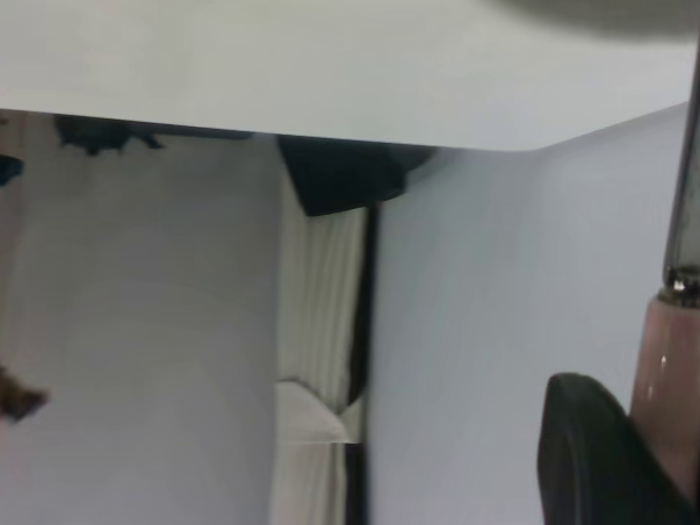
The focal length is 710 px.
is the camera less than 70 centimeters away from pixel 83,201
no
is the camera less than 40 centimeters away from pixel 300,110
no
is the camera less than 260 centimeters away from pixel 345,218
yes
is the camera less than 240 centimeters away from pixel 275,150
yes
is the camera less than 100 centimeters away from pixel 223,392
no
